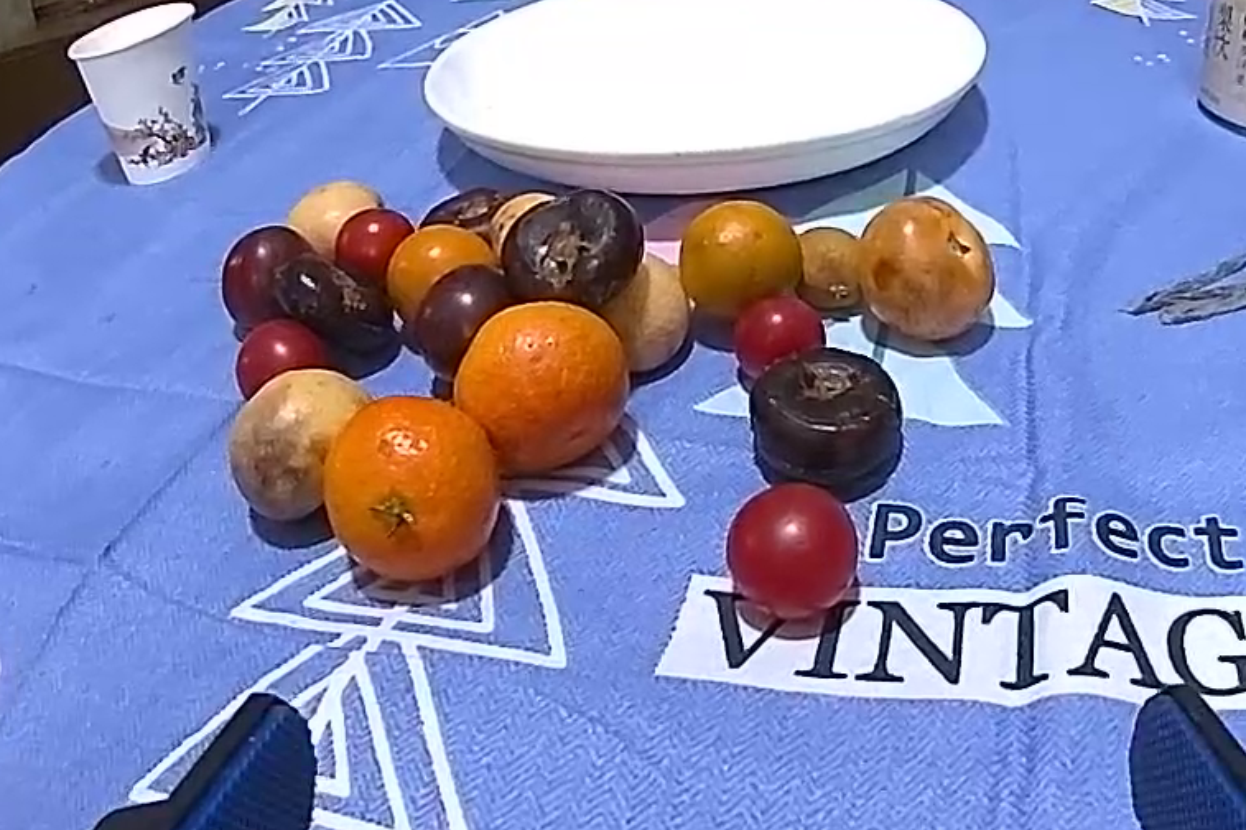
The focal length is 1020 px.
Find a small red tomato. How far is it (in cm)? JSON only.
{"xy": [790, 550], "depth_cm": 22.5}
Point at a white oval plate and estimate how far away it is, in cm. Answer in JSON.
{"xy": [718, 74], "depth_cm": 48.3}
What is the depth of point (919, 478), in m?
0.268
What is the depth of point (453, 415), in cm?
24.2
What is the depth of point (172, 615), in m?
0.239
